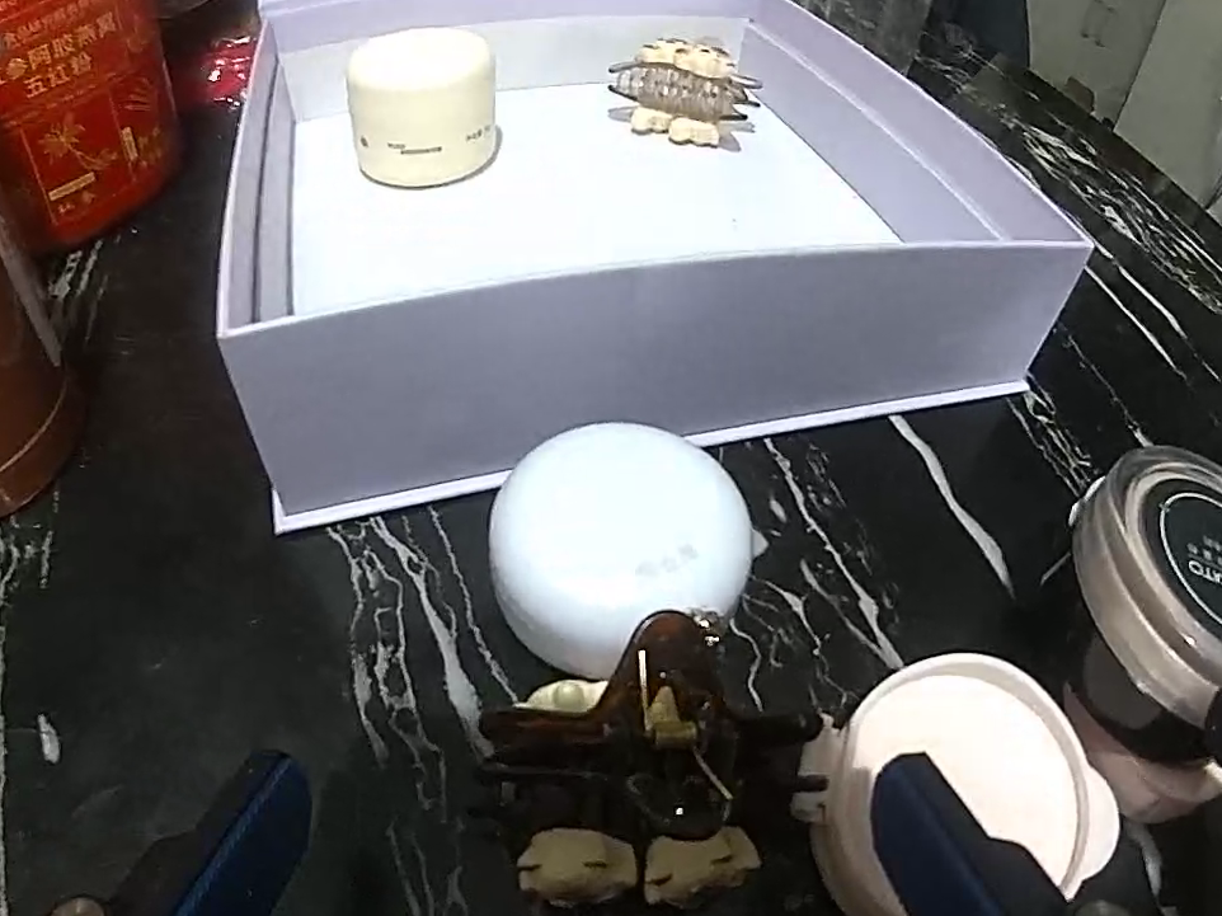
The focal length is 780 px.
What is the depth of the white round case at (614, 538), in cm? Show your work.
True size ≈ 5.0 cm
Opposite edges: (496, 600), (731, 479)
Size in pixels = sqrt((731 - 496)^2 + (600 - 479)^2) = 264 px
Distance from the camera = focal length * true size / size in pixels = 780 * 5.0 / 264 = 14.8 cm
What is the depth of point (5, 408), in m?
0.15
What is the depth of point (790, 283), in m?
0.16
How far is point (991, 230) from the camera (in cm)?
21.3
